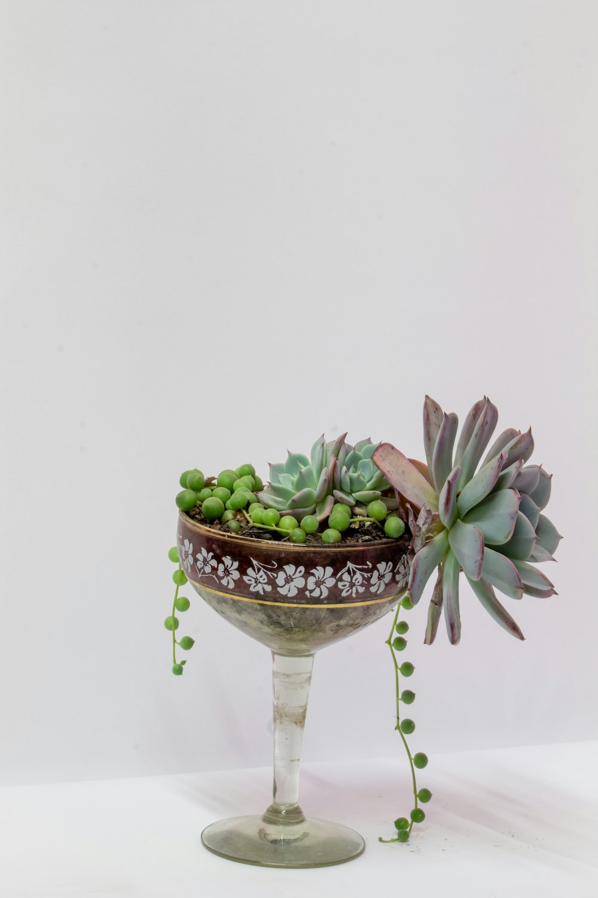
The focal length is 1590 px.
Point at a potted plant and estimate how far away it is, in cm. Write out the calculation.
Pixel: (355, 576)
Edges: (204, 842), (481, 400)
Apparent span = √((481 − 204)² + (842 − 400)²) = 522 px
Actual span ≈ 22.4 cm
Depth = focal length × actual span / apparent span = 1590 × 22.4 / 522 = 68.2 cm
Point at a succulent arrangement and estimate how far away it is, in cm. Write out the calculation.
Pixel: (393, 504)
Edges: (179, 507), (558, 536)
Apparent span = √((558 − 179)² + (536 − 507)²) = 380 px
Actual span ≈ 16.4 cm
Depth = focal length × actual span / apparent span = 1590 × 16.4 / 380 = 68.6 cm
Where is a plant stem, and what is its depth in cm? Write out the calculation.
Pixel: (398, 720)
Edges: (400, 601), (409, 831)
Apparent span = √((409 − 400)² + (831 − 601)²) = 230 px
Actual span ≈ 10.6 cm
Depth = focal length × actual span / apparent span = 1590 × 10.6 / 230 = 73.3 cm
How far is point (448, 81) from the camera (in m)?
0.909
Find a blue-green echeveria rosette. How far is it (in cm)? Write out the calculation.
Pixel: (474, 515)
Edges: (433, 400), (508, 631)
Apparent span = √((508 − 433)² + (631 − 400)²) = 243 px
Actual span ≈ 10.3 cm
Depth = focal length × actual span / apparent span = 1590 × 10.3 / 243 = 67.4 cm
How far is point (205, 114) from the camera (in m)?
0.872
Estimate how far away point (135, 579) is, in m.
0.872
